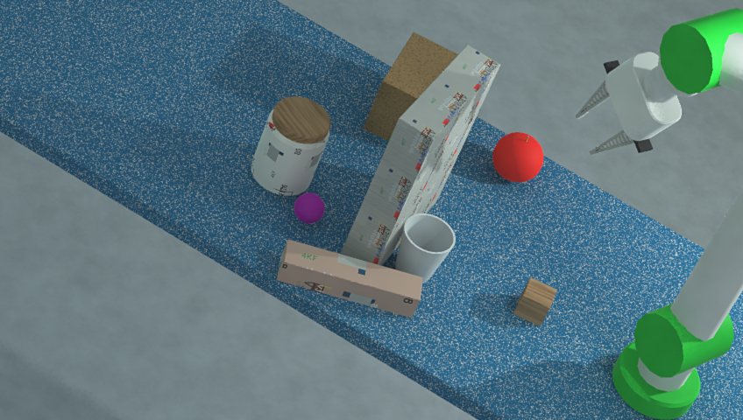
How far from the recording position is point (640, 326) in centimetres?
287.3

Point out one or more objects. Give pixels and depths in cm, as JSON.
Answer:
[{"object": "box", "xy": [421, 156], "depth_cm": 277.9}, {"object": "cup", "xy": [424, 245], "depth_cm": 297.9}]

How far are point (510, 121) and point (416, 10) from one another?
1.149 ft

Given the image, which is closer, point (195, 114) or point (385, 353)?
point (385, 353)

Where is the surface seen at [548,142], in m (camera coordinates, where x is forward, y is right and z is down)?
(4.431, 0.368, -0.141)

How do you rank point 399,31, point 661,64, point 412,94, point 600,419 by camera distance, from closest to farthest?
point 661,64 → point 600,419 → point 412,94 → point 399,31

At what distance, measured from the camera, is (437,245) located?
2.967 metres

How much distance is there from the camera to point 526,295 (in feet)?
9.685

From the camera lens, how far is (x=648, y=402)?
2898 millimetres

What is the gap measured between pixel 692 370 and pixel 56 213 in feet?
4.571

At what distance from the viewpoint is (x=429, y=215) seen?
116.14 inches

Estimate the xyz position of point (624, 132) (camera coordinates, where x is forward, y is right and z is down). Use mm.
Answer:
(2862, 339, -104)

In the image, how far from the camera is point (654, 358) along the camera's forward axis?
2869 millimetres

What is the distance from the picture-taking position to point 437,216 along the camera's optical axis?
3.068 metres

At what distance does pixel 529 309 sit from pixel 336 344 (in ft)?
3.137

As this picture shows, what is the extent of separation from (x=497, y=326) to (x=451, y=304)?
70 millimetres

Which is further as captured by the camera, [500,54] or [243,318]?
[500,54]

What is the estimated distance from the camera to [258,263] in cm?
289.9
